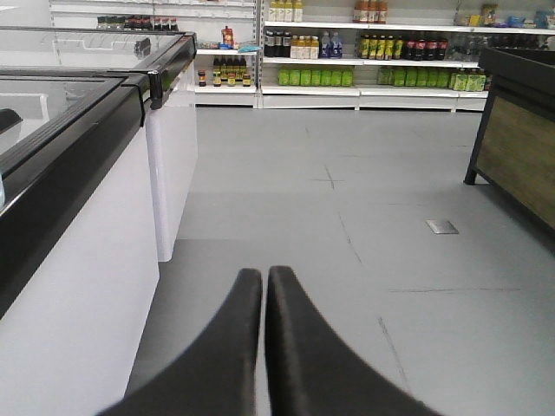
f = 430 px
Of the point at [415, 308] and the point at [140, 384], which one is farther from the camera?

The point at [415, 308].

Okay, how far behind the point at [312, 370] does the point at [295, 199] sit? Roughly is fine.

Approx. 217 cm.

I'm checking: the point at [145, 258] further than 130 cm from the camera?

No.

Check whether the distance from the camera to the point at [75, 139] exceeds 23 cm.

Yes.

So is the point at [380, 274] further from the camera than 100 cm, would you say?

Yes.

